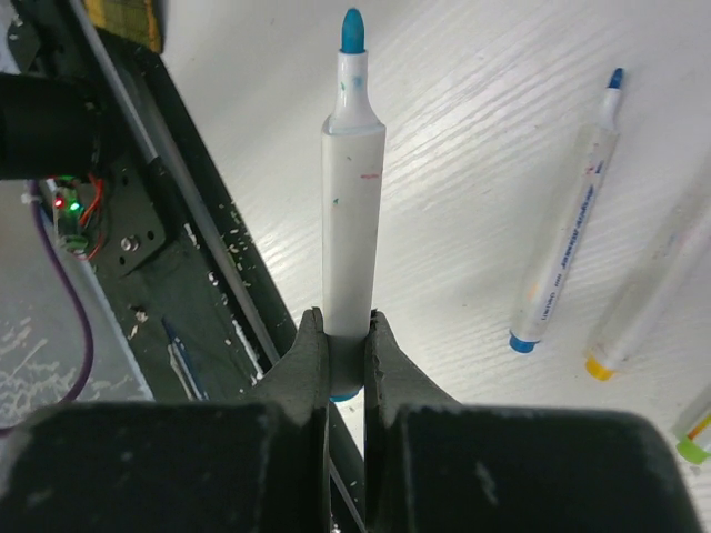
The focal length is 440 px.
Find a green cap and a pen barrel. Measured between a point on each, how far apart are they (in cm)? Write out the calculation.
Green cap: pixel (687, 449), depth ≈ 16.1 cm
Pen barrel: pixel (351, 156), depth ≈ 8.5 cm
Difference across the image ≈ 15.4 cm
Depth difference = 16.1 - 8.5 = 7.6 cm
Total distance = √(difference across the image² + depth difference²) = √(15.4² + 7.6²) = 17.2 cm
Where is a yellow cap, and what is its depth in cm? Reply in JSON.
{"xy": [593, 366], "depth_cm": 17.1}
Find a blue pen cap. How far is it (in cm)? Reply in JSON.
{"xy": [522, 347], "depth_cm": 18.0}
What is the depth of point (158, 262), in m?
0.291
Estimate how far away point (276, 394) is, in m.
0.079
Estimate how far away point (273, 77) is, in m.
0.222
